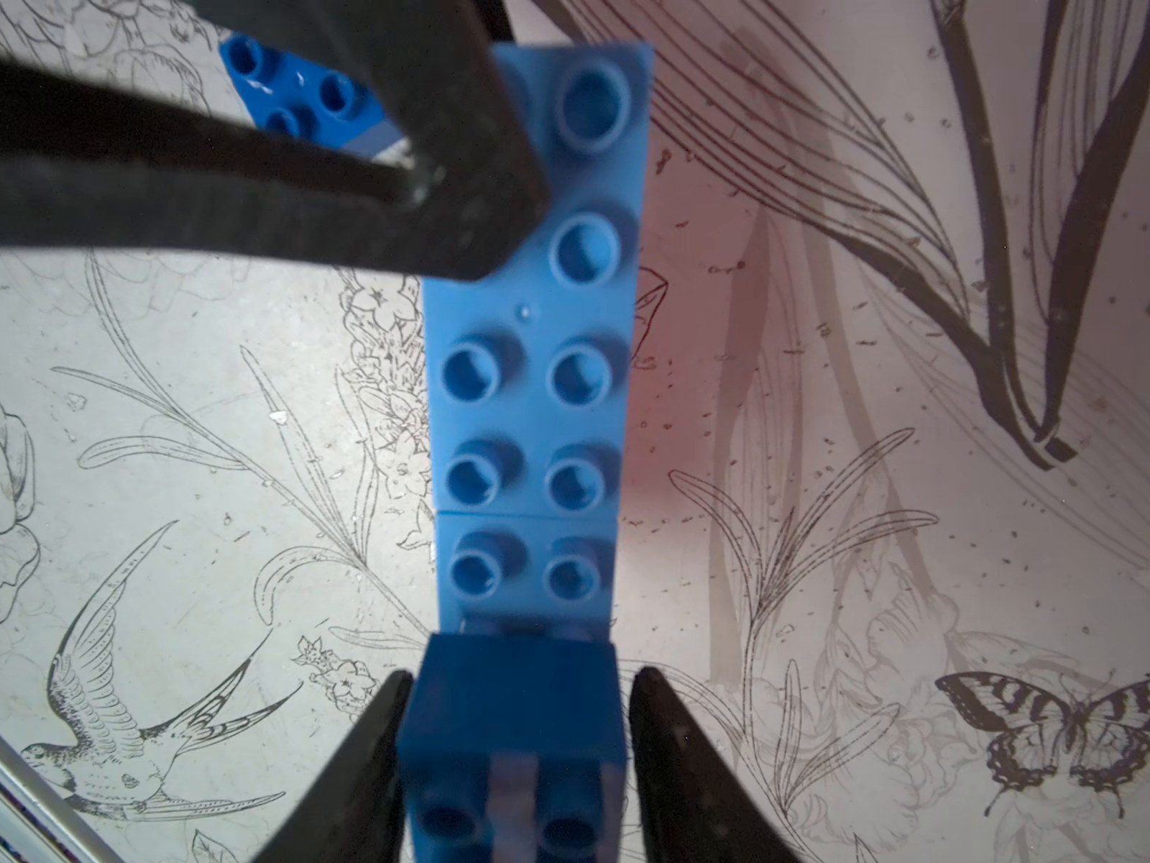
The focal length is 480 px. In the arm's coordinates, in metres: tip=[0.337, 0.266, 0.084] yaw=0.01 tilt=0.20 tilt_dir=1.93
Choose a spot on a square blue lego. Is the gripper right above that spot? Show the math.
Square blue lego: at (513, 711)
Going straight down, the gripper lands at: (527, 698)
Gap right in the picture: about -0.001 m
Gap up in the picture: about 0.018 m, after correcting for the viewing angle (in raw pixels, the point is below the landing spot)
Picture right, in the arm's axes = (cos(yaw), sin(yaw)) = (cos(0.01), sin(0.01)) = (1.000, 0.010)
Picture up, in the arm's axes = (-sin(yaw), cos(yaw)) = (-0.010, 1.000)
Move = gap right * picture right + gap up * picture up = -0.001 * (1.000, 0.010) + 0.018 * (-0.010, 1.000) = (-0.001, 0.018) m
Goal = tip + move = (0.337, 0.266) + (-0.001, 0.018) = (0.336, 0.284) m
Length of the move = sqrt((-0.001)^2 + 0.018^2) = 0.018 m
Lined up (within 0.02 m)? 0.018 < 0.02, so yes
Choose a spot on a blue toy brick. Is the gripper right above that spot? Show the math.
Blue toy brick: at (531, 418)
Going straight down, the gripper lands at: (527, 698)
Gap right in the picture: about 0.001 m
Gap up in the picture: about 0.055 m
Picture right, in the arm's axes = (cos(yaw), sin(yaw)) = (cos(0.01), sin(0.01)) = (1.000, 0.010)
Picture up, in the arm's axes = (-sin(yaw), cos(yaw)) = (-0.010, 1.000)
Move = gap right * picture right + gap up * picture up = 0.001 * (1.000, 0.010) + 0.055 * (-0.010, 1.000) = (0.000, 0.055) m
Goal = tip + move = (0.337, 0.266) + (0.000, 0.055) = (0.337, 0.321) m
Length of the move = sqrt(0.000^2 + 0.055^2) = 0.055 m
Lined up (within 0.02 m)? 0.055 >= 0.02, so no
